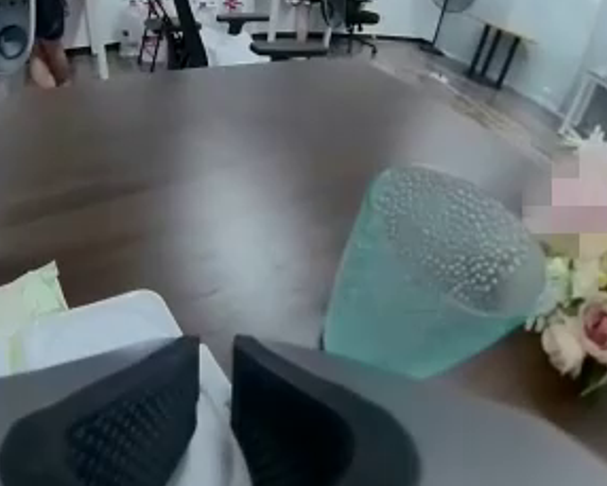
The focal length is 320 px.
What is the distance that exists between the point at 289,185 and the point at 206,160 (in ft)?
0.269

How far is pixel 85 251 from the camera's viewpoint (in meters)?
0.186

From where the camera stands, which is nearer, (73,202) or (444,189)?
(444,189)

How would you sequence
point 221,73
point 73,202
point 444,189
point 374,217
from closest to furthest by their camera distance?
point 374,217 < point 444,189 < point 73,202 < point 221,73

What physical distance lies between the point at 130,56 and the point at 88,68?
1.538 ft

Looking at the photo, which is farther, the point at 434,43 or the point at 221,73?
the point at 434,43

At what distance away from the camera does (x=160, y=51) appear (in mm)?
2234

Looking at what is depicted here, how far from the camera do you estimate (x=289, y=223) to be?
0.252m

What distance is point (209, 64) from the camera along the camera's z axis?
3.043 feet

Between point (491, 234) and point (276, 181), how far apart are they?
0.616ft

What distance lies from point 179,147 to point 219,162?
0.153 feet

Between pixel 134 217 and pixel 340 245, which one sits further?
pixel 340 245

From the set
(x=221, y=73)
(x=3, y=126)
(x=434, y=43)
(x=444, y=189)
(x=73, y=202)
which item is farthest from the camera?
(x=434, y=43)

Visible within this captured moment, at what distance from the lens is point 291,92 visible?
1.401ft

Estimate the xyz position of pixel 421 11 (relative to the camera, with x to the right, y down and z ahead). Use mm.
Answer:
(1974, -3335, 4098)

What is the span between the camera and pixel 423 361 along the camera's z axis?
5.26 inches

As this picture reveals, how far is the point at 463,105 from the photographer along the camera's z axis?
9.932ft

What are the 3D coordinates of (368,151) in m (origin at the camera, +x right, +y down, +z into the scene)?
(0.074, -0.099, 0.353)

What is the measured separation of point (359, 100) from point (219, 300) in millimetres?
377

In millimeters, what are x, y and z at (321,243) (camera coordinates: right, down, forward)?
(14, 0, 248)

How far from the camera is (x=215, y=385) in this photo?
161 millimetres

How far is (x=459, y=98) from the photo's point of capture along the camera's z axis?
3.129 metres
